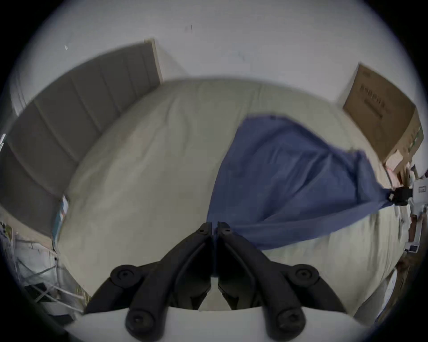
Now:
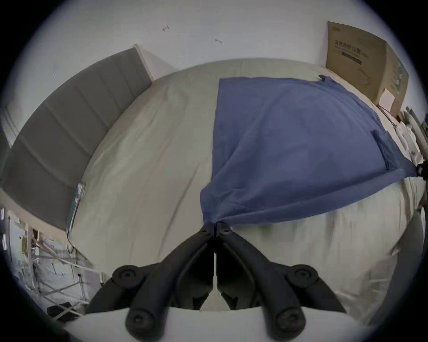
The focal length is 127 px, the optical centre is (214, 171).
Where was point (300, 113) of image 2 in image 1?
[310, 197]
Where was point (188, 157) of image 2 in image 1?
[176, 235]
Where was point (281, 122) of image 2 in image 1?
[286, 212]
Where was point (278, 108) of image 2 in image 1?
[290, 188]
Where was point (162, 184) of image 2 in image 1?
[147, 255]
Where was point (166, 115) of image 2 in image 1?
[160, 150]
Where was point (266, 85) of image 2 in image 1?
[284, 138]
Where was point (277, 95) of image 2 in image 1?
[293, 161]
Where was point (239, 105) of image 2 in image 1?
[247, 169]
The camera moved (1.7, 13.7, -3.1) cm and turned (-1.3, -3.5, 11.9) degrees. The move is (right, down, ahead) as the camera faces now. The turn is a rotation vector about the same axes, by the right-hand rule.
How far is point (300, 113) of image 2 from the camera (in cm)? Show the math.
Same point in image 1: (310, 197)
Lens distortion: too large to triangulate
Depth ≈ 22.6 cm
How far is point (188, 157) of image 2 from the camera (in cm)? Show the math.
Same point in image 1: (176, 235)
Lens distortion: too large to triangulate
Depth ≈ 22.6 cm
